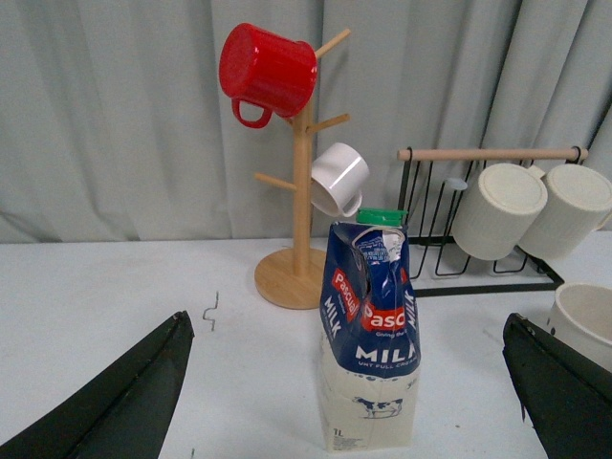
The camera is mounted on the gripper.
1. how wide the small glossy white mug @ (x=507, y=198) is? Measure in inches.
3.0 inches
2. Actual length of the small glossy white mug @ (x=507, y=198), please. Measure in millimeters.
115 millimeters
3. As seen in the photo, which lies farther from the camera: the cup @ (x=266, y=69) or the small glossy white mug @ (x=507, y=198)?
the small glossy white mug
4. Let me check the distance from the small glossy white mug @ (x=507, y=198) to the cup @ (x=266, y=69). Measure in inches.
11.1 inches
